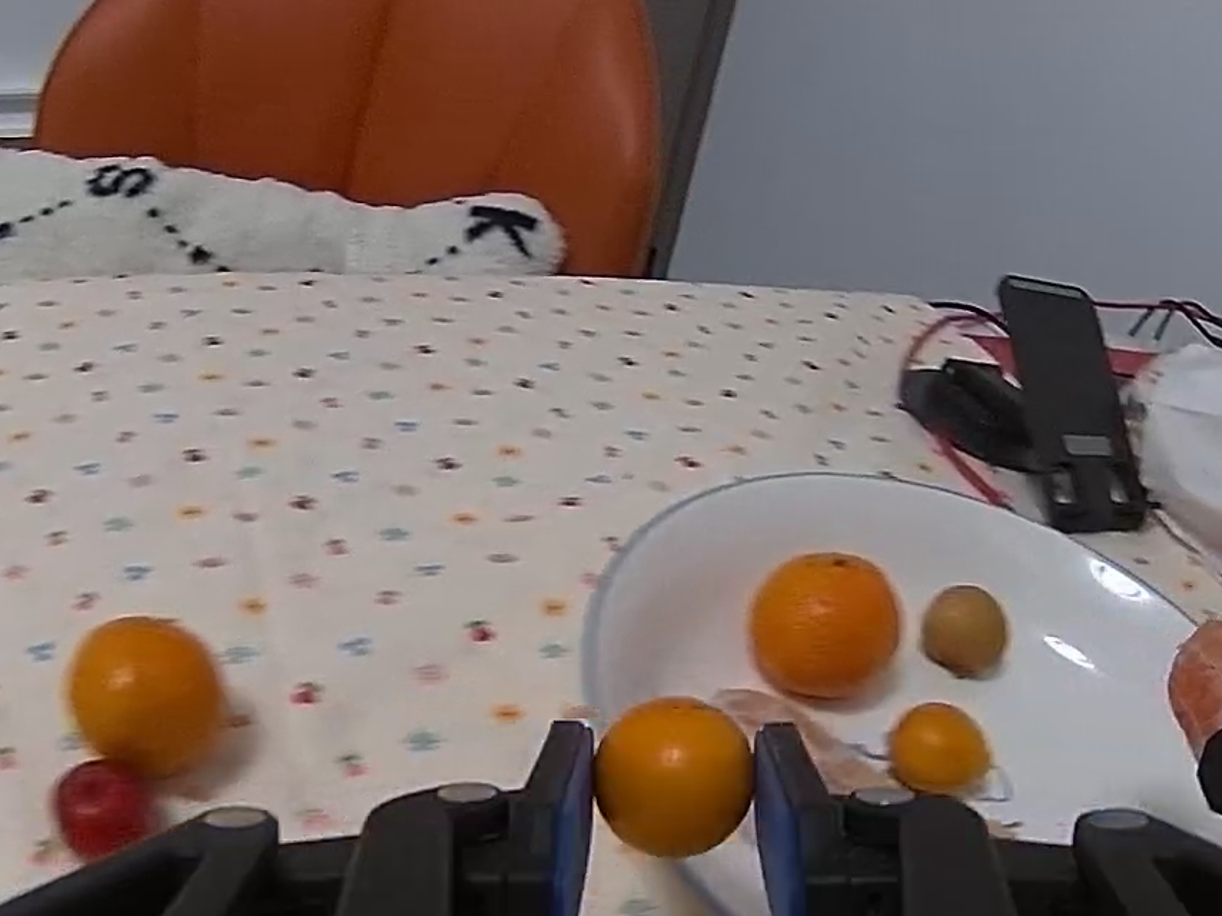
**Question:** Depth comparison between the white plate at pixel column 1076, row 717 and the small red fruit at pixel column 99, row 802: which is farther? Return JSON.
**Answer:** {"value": "white plate"}

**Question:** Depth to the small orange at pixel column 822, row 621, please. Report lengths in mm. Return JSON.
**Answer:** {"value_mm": 279}

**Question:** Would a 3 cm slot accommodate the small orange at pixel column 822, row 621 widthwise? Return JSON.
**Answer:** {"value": false}

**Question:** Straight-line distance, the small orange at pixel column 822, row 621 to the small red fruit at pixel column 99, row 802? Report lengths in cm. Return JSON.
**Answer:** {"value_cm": 18.3}

